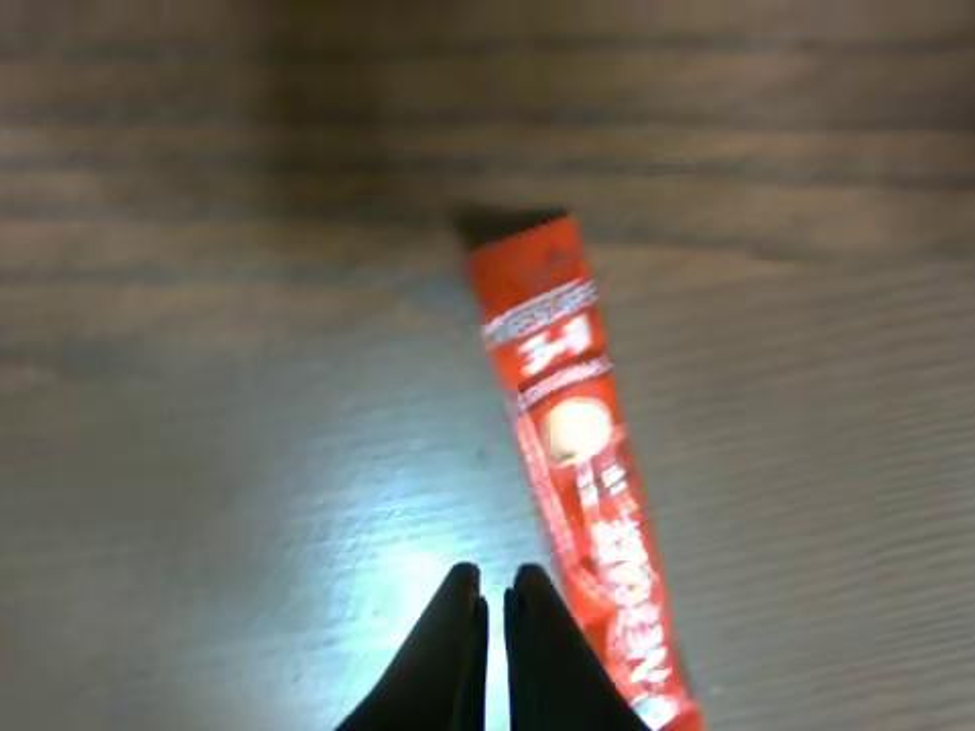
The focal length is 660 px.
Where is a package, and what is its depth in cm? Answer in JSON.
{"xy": [541, 331], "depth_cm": 15.5}
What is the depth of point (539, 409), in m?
0.16
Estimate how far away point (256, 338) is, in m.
0.16
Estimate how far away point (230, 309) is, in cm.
15.5
